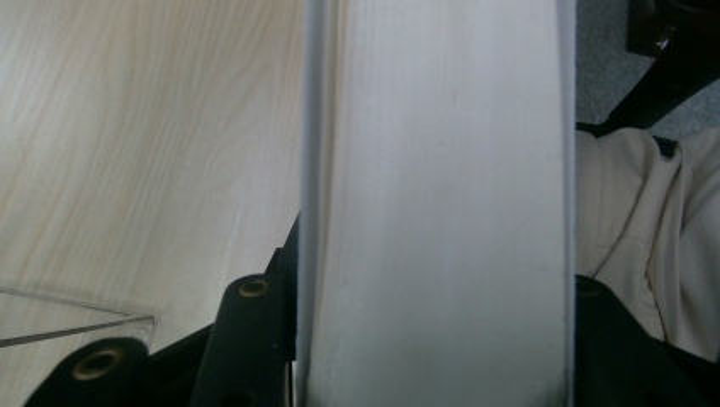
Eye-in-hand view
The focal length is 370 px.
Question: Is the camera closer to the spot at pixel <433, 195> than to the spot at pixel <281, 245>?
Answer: yes

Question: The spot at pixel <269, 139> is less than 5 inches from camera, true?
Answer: no

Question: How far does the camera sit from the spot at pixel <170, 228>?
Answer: 11.1 inches

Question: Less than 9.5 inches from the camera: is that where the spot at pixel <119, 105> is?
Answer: no

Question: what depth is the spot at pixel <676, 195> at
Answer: 13.4 inches

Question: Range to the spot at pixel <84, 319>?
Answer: 10.3 inches

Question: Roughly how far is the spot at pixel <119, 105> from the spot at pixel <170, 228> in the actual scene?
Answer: 4.5 inches

